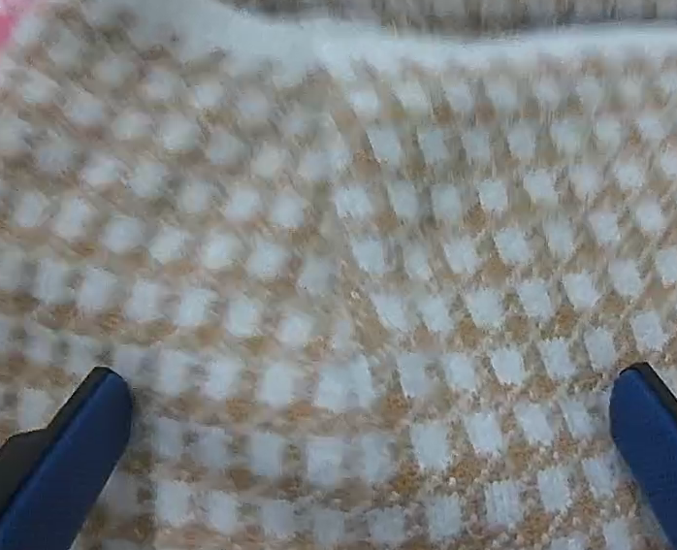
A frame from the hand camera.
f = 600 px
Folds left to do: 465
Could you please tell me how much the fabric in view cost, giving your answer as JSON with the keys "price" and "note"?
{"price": null, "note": "The price can't be told from the photo."}
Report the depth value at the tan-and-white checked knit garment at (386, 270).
The range from the camera to the tan-and-white checked knit garment at (386, 270) is 0.123 meters.
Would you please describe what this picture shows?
A close-up, slightly blurry view of a tan-and-white checked fabric, with a blue and black gripper finger at each side of the frame.
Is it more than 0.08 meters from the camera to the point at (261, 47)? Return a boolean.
true
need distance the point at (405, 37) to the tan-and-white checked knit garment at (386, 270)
The Euclidean distance from the point at (405, 37) to the tan-and-white checked knit garment at (386, 270) measures 0.069 meters.
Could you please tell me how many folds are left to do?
465 folds
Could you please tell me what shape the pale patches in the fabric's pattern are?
Roughly square
